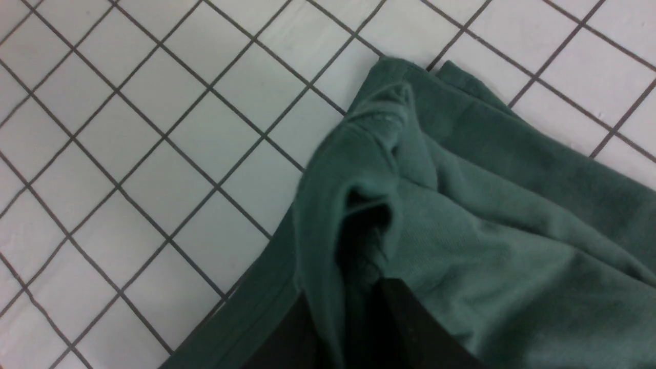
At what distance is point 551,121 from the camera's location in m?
0.255

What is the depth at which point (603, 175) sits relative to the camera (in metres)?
0.235

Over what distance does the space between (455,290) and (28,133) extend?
0.272m

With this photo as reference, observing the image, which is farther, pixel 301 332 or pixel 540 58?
pixel 540 58

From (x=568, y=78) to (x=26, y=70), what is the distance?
0.334 metres

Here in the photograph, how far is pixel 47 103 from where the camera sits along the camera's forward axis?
29.7cm

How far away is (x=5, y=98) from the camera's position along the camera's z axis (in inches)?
11.88

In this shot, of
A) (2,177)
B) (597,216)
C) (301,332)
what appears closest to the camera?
(301,332)

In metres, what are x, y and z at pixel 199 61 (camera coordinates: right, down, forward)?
(-0.080, -0.080, 0.290)

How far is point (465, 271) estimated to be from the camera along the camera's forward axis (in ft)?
0.744

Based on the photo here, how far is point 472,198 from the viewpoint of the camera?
9.48 inches

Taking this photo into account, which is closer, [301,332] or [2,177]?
[301,332]

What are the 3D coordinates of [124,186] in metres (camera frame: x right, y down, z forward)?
(-0.122, -0.002, 0.279)

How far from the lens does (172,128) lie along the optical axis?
28.3 cm

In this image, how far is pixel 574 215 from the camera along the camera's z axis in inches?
9.15

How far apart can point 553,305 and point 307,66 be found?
0.186 meters

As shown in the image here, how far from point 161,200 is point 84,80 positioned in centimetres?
9.8

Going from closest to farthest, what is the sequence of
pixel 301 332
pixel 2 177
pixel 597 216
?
pixel 301 332 < pixel 597 216 < pixel 2 177

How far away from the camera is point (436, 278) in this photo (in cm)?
22.8

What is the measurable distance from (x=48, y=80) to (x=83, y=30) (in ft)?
0.132

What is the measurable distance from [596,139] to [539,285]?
89 millimetres

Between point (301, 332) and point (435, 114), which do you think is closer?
point (301, 332)

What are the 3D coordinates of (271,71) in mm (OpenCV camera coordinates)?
(-34, -72, 282)
